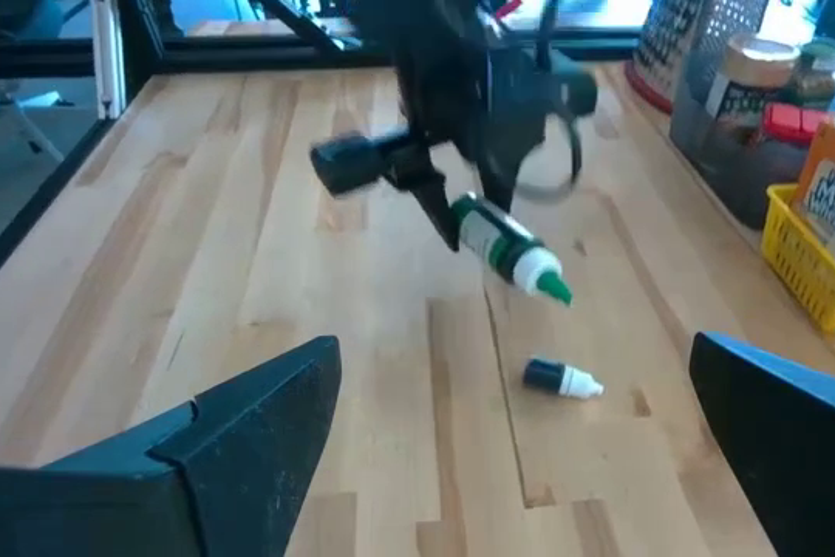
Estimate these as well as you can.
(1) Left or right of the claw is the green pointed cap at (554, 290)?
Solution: Right
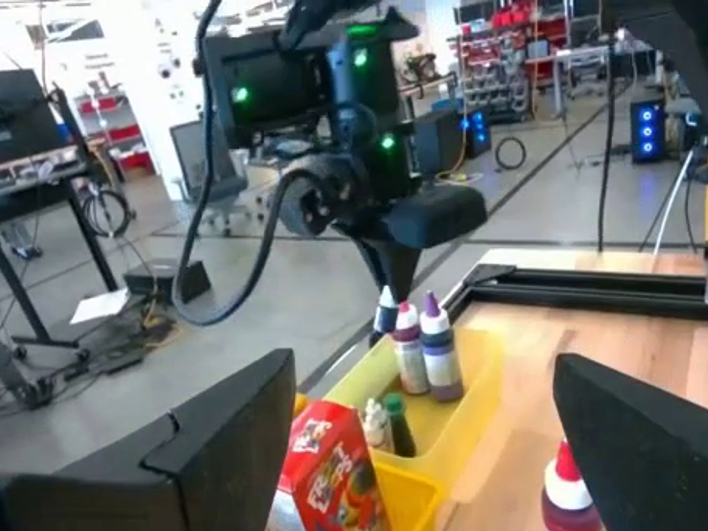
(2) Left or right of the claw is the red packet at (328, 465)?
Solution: Left
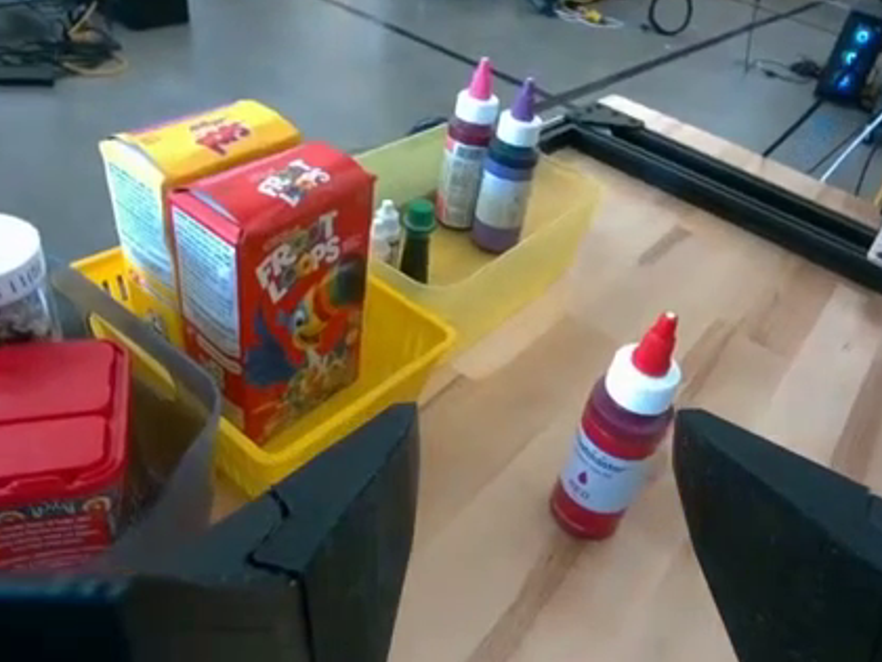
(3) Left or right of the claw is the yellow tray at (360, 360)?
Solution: Left
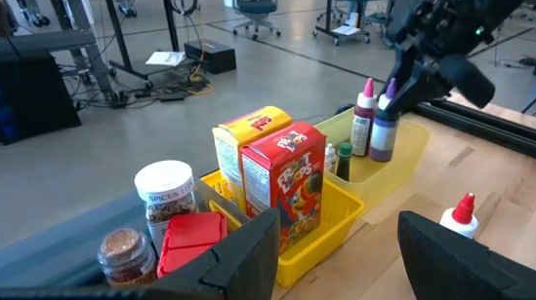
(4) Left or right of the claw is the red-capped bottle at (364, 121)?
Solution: Right
